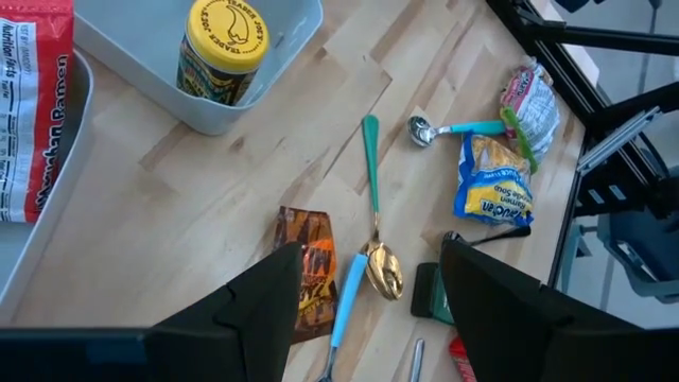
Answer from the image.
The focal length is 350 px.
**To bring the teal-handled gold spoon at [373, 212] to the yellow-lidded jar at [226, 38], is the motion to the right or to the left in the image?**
left

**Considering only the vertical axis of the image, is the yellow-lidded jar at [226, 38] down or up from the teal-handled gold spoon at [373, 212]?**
up

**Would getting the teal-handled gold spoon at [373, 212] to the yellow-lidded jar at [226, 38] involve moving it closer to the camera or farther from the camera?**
closer

